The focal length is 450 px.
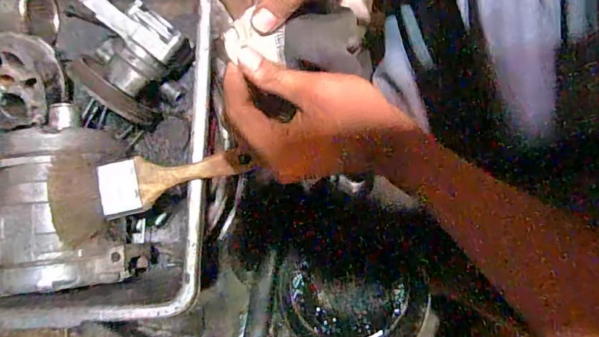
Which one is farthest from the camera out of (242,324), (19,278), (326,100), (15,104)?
(242,324)

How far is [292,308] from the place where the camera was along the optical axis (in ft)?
2.179

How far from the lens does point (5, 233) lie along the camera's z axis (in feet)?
1.353

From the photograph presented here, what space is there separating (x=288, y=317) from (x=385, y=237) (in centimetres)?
18.6

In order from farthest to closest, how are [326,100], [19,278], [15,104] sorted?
[15,104]
[19,278]
[326,100]

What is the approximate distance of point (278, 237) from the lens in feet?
2.287

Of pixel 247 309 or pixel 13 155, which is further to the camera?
pixel 247 309

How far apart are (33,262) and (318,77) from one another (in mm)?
297

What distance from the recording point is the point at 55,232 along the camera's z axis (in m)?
0.404

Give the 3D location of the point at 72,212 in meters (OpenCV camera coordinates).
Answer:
(-0.199, 0.038, 0.412)

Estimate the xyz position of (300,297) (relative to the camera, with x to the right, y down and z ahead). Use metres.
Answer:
(0.003, 0.187, 0.670)

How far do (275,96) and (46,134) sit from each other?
0.795 ft

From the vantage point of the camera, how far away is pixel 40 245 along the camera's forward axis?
402mm

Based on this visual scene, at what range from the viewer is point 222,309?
2.153ft

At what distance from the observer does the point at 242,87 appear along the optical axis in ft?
0.966

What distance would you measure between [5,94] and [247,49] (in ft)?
1.226

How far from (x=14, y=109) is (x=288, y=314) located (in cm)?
43.4

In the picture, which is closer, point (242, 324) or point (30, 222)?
point (30, 222)

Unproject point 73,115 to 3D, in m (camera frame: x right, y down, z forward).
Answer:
(-0.226, -0.054, 0.462)

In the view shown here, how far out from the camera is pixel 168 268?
20.43 inches

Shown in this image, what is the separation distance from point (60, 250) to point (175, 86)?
0.728 ft

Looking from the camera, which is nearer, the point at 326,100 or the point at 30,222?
the point at 326,100

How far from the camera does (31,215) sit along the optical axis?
1.330 ft
